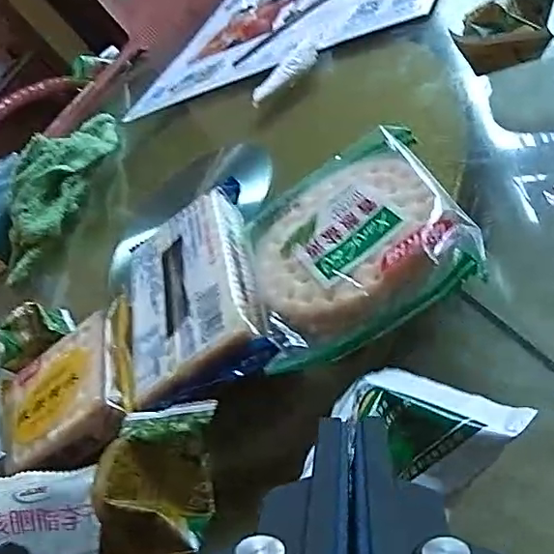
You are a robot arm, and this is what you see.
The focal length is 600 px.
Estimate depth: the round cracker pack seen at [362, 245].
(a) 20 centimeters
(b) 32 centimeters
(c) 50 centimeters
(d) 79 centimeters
(a)
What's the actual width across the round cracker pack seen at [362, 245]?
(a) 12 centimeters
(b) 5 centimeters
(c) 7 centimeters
(c)
